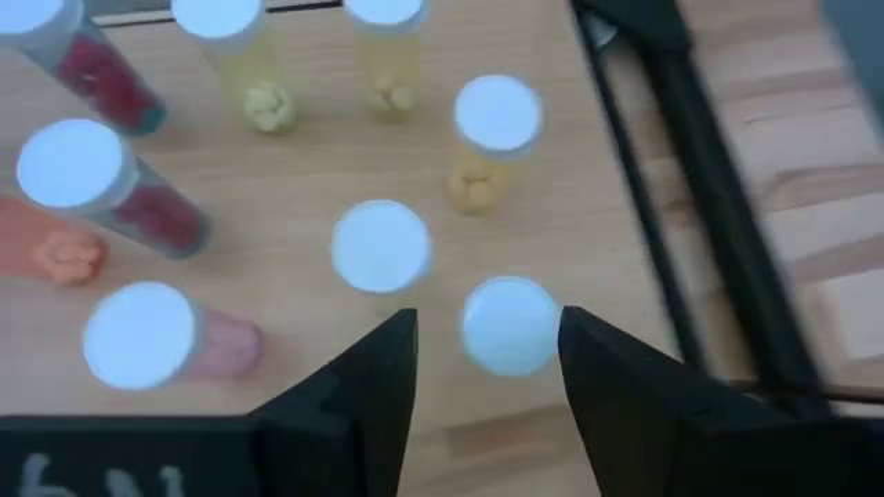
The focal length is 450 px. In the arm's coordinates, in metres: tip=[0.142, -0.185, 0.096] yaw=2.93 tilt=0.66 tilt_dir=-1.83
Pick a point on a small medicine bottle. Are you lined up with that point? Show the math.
Small medicine bottle: pixel (499, 111)
Going straight down, the gripper lands at: (468, 353)
Offset right in the image ≈ 0.005 m
Offset up in the image ≈ 0.068 m
Image right, in the arm's axes = (cos(yaw), sin(yaw)) = (cos(2.93), sin(2.93)) = (-0.978, 0.210)
Image up, in the arm's axes = (-sin(yaw), cos(yaw)) = (-0.210, -0.978)
Move = offset right × image right + offset up × image up = 0.005 × (-0.978, 0.210) + 0.068 × (-0.210, -0.978) = (-0.019, -0.065) m
New position = tip + move = (0.142, -0.185) + (-0.019, -0.065) = (0.123, -0.250) m
Length of the move = √((-0.019)² + (-0.065)²) = 0.068 m
Lined up (within 0.02 m)? 0.068 ≥ 0.02, so no
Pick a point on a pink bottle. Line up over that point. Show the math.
Pink bottle: pixel (160, 340)
Going straight down, the gripper lands at: (468, 353)
Offset right in the image ≈ -0.082 m
Offset up in the image ≈ -0.003 m
Image right, in the arm's axes = (cos(yaw), sin(yaw)) = (cos(2.93), sin(2.93)) = (-0.978, 0.210)
Image up, in the arm's axes = (-sin(yaw), cos(yaw)) = (-0.210, -0.978)
Move = offset right × image right + offset up × image up = -0.082 × (-0.978, 0.210) + (-0.003) × (-0.210, -0.978) = (0.081, -0.014) m
New position = tip + move = (0.142, -0.185) + (0.081, -0.014) = (0.223, -0.199) m
Length of the move = √(0.081² + (-0.014)²) = 0.082 m
Lined up already (within 0.02 m)? 0.082 ≥ 0.02, so no
